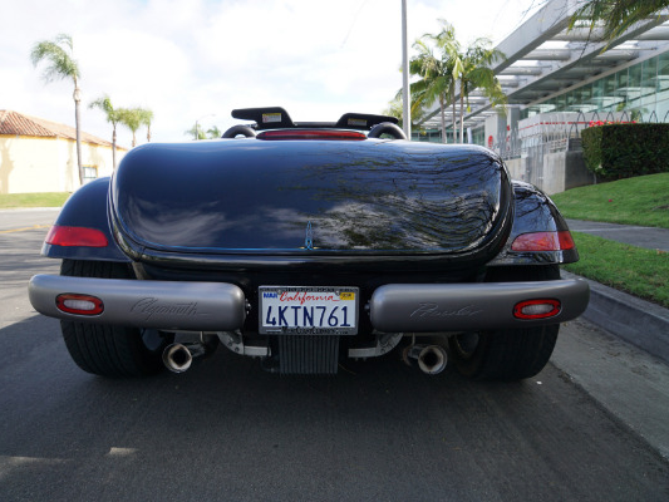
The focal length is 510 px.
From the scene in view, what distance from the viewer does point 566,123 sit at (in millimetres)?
18533

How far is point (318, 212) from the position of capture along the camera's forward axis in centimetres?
204

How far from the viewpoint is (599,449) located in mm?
2039

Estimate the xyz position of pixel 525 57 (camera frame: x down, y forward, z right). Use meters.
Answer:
(-9.16, 24.17, 8.99)

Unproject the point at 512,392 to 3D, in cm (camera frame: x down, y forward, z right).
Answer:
(71, 257, 89)

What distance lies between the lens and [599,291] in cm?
394

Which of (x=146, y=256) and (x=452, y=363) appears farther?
(x=452, y=363)

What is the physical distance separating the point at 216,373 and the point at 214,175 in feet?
3.84

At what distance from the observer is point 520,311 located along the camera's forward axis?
196 cm

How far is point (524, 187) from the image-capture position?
240 cm

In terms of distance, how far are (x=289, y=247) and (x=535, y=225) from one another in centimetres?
106

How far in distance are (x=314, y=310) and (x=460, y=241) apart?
0.64 meters

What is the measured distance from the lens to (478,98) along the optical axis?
3430 cm

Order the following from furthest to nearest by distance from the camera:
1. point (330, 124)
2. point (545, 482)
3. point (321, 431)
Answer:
point (330, 124)
point (321, 431)
point (545, 482)

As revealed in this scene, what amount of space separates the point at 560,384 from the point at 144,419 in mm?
2076

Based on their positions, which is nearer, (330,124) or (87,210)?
(87,210)

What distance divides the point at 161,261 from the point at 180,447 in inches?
29.3

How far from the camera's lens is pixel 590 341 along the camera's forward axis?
11.1 ft

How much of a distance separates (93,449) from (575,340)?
295 cm

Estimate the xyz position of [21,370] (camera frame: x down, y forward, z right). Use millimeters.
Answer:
(672, 2807, -1755)

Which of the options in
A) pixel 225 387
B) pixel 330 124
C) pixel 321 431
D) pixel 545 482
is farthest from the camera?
pixel 330 124

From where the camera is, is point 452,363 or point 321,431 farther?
point 452,363

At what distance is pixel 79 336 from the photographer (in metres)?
2.35
